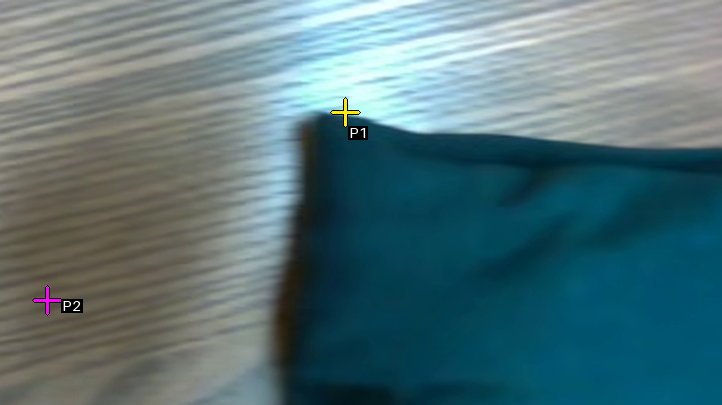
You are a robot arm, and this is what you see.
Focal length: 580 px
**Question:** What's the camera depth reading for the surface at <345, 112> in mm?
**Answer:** 191 mm.

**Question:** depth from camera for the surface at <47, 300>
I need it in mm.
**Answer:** 179 mm.

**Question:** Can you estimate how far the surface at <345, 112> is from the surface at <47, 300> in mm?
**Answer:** 115 mm.

